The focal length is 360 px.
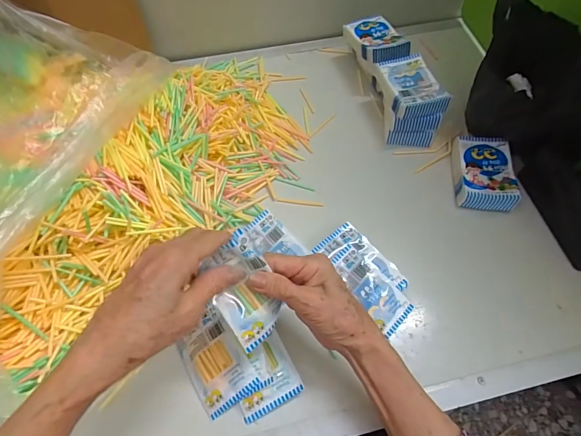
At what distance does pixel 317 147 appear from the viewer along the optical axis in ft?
1.79

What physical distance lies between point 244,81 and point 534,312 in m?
0.54

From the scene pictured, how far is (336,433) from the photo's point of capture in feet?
1.17

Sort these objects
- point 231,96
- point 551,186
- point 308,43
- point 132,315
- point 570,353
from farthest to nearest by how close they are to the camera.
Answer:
point 308,43, point 231,96, point 551,186, point 570,353, point 132,315

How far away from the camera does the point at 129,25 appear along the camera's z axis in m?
0.53

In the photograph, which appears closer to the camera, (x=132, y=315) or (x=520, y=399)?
(x=132, y=315)

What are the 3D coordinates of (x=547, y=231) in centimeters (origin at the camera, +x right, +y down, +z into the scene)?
(32.9, 1.7, 45.8)

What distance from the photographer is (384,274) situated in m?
0.42

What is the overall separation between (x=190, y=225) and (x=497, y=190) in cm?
40.0

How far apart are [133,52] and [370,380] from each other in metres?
0.54

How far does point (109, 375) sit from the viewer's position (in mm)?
218

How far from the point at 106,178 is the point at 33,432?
0.31m

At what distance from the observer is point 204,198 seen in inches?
18.50

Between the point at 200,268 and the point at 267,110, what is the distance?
34.8 cm

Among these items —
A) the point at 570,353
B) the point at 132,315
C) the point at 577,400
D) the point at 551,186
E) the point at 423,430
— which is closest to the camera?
the point at 132,315

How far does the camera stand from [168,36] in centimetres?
69.8

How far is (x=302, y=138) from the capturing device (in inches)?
21.73

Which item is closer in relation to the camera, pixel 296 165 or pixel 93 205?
pixel 93 205

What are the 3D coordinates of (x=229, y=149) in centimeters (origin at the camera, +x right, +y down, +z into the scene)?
(-8.8, -9.9, 51.3)

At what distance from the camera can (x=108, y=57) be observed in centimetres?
50.6

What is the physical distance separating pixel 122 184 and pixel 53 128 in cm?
10.3

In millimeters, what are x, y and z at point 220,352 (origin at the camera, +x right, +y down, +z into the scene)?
(-73, 140, 373)

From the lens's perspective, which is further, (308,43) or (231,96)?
(308,43)
